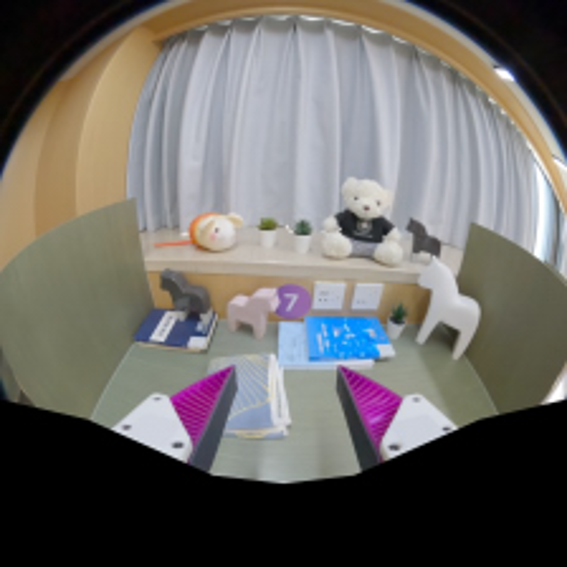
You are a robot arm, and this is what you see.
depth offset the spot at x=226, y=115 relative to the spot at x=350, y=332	13.5 cm
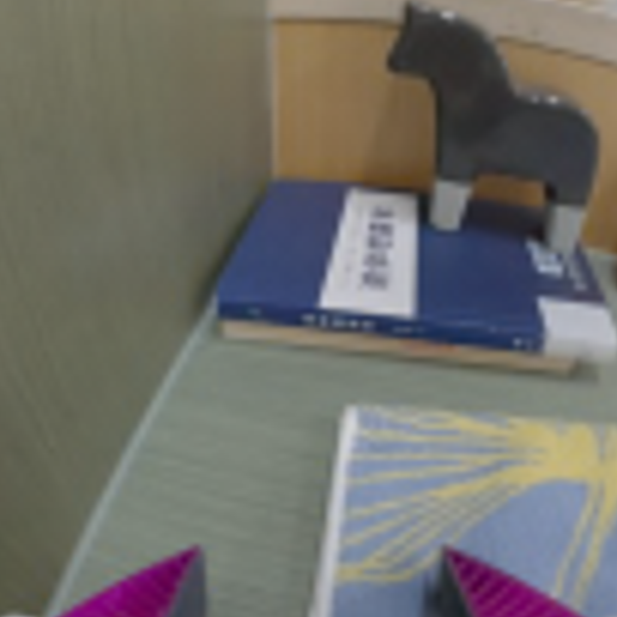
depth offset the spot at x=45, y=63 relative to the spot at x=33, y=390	-2.4 cm
